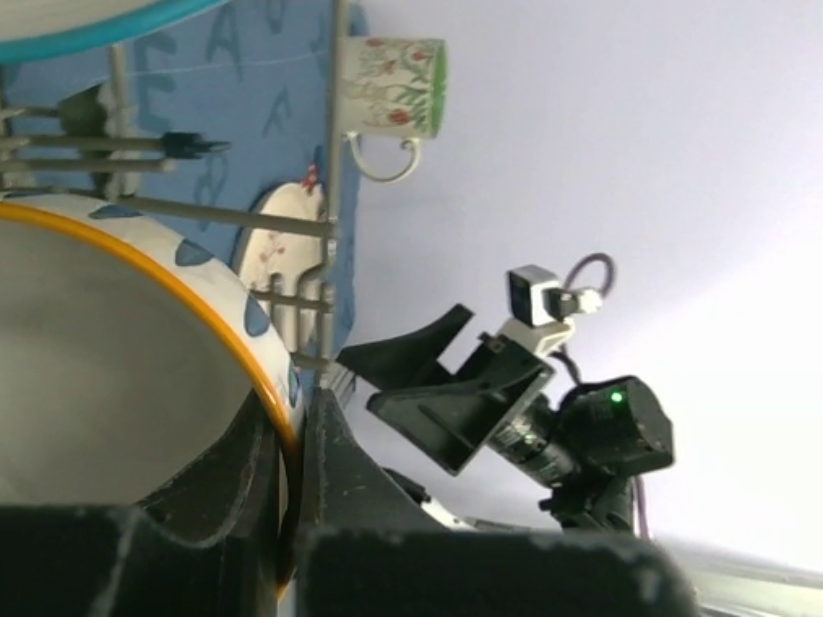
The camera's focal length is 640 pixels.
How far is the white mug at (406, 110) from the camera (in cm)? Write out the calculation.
Actual size ≈ 10.7 cm
Opposite edges: (341, 110), (442, 110)
Size in pixels = 442 − 341 = 101 px
Depth = focal length × actual size ÷ size in pixels = 640 × 10.7 ÷ 101 = 67.8 cm
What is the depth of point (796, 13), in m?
0.646
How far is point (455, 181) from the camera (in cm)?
81.8
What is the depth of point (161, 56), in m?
0.370
